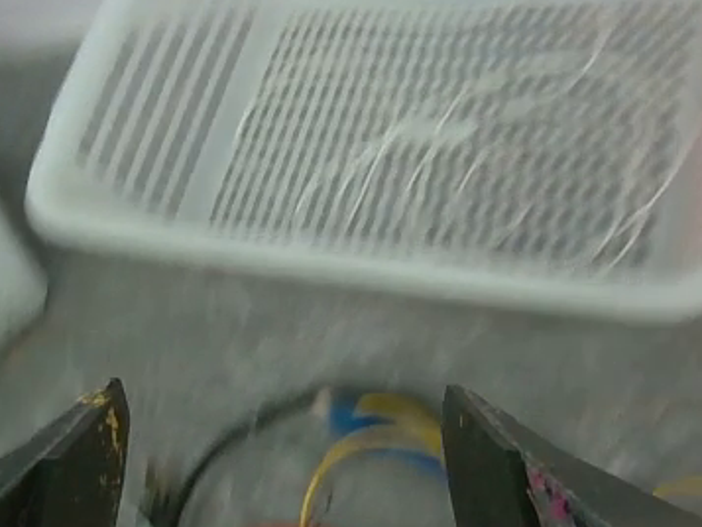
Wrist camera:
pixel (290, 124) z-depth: 0.486 m.
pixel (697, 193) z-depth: 0.356 m.
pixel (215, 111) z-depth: 0.495 m.
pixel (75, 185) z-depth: 0.408 m.
